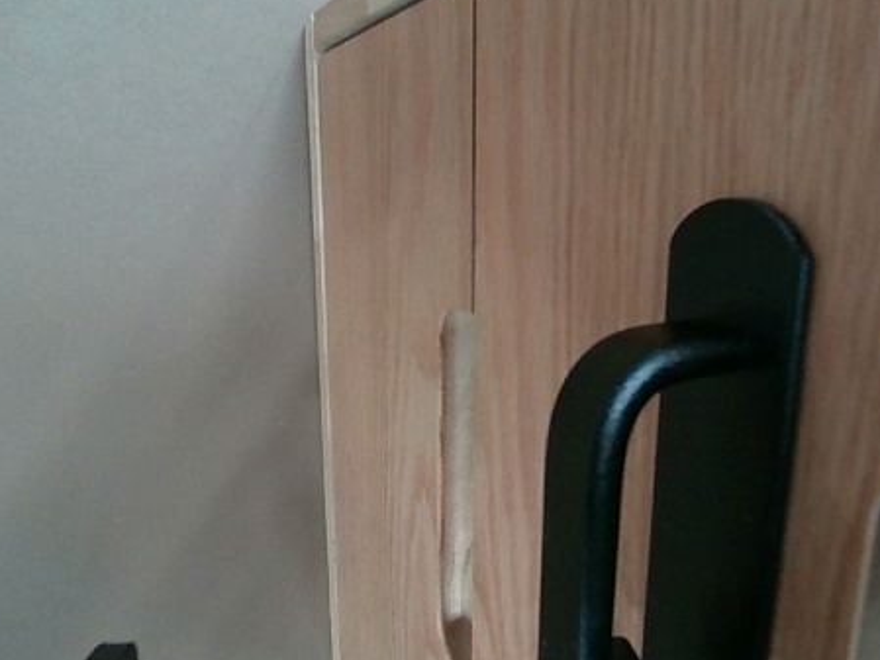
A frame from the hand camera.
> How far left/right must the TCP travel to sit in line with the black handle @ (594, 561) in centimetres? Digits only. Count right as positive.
4.1
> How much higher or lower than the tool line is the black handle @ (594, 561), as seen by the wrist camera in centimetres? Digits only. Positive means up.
2.9
